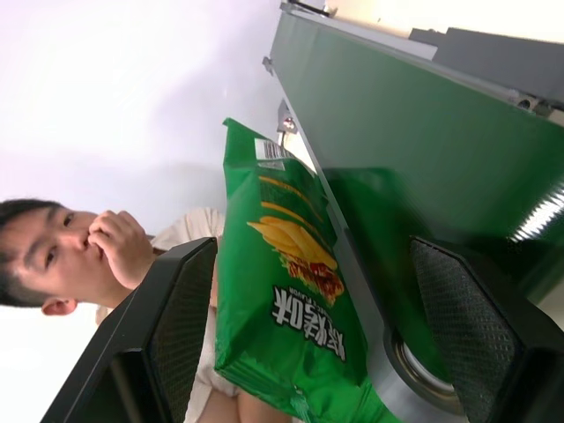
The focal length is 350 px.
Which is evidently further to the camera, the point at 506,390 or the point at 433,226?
the point at 433,226

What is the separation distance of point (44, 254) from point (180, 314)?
22.00 inches

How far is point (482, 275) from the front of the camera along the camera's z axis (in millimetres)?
71

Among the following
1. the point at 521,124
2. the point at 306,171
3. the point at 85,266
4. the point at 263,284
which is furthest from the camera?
the point at 85,266

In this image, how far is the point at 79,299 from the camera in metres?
0.576

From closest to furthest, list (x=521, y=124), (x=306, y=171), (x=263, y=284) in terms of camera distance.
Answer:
(x=521, y=124) < (x=263, y=284) < (x=306, y=171)

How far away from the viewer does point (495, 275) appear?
71mm

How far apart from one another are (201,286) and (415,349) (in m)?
0.063

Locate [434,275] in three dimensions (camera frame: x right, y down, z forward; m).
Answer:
(0.038, 0.015, 0.086)

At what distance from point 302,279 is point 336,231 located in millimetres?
61

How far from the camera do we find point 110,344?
6.1 cm

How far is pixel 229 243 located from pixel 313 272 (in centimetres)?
3.3

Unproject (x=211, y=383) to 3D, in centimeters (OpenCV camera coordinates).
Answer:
(-11.8, 28.8, 58.4)

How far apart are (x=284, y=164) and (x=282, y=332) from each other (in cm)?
11.8

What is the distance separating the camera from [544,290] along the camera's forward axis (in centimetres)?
8.1

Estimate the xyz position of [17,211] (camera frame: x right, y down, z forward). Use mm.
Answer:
(-407, -3, 531)

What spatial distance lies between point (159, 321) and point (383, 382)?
71mm

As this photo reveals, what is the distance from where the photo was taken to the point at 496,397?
64 mm

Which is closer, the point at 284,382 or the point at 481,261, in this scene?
the point at 481,261

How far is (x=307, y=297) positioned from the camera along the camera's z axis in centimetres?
11.5

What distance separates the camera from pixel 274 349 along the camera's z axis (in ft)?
0.324

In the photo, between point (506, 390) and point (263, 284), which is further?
point (263, 284)

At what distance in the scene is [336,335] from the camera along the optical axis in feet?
0.374
